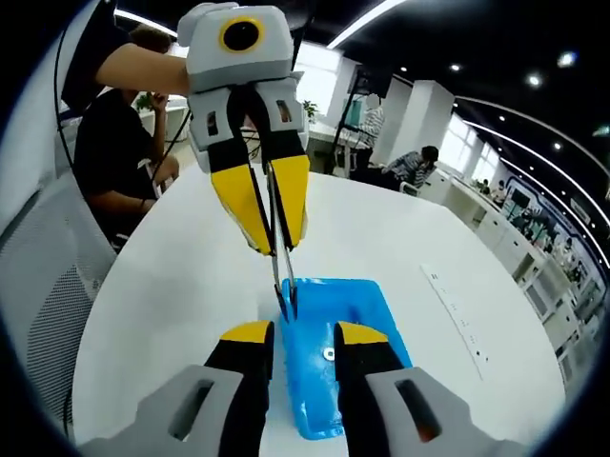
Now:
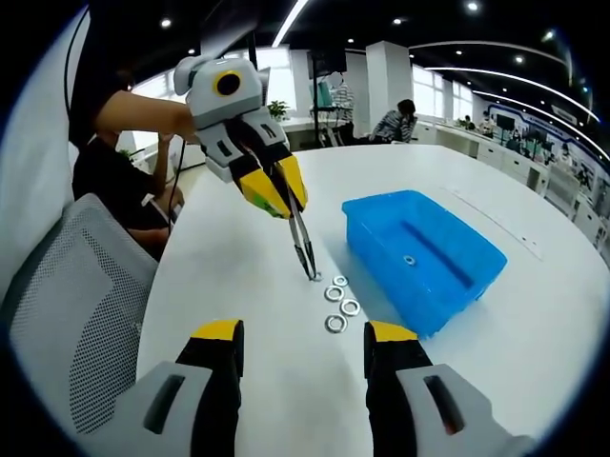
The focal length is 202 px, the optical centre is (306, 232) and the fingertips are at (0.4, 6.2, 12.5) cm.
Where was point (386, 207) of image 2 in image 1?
[337, 290]
